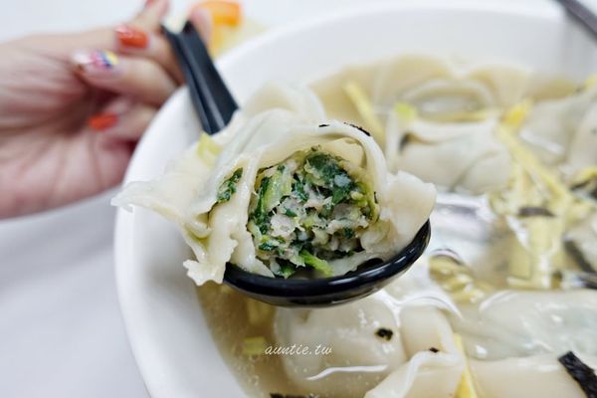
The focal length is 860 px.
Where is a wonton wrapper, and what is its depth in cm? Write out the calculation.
Location: (269, 150)
Edge pixels: (113, 201), (430, 186)
Size in the image = sqrt((430 - 113)**2 + (201 - 186)**2) = 317 px
True size ~ 7.3 cm
Depth = focal length * true size / size in the image = 860 * 7.3 / 317 = 19.8 cm
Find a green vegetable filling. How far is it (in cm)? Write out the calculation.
Location: (310, 211)
Edge pixels: (257, 251), (364, 171)
Size in the image = sqrt((364 - 257)**2 + (251 - 171)**2) = 134 px
True size ~ 3.0 cm
Depth = focal length * true size / size in the image = 860 * 3.0 / 134 = 19.3 cm
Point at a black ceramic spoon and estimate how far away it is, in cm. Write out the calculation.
Location: (261, 286)
Edge pixels: (163, 29), (348, 299)
Size in the image = sqrt((348 - 163)**2 + (299 - 29)**2) = 327 px
True size ~ 7.5 cm
Depth = focal length * true size / size in the image = 860 * 7.5 / 327 = 19.7 cm
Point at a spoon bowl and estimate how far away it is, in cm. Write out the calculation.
Location: (327, 285)
Edge pixels: (228, 285), (423, 251)
Size in the image = sqrt((423 - 228)**2 + (285 - 251)**2) = 198 px
True size ~ 4.4 cm
Depth = focal length * true size / size in the image = 860 * 4.4 / 198 = 19.1 cm
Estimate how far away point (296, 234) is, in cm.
19.3
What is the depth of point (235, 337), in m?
0.228
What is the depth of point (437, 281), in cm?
24.4
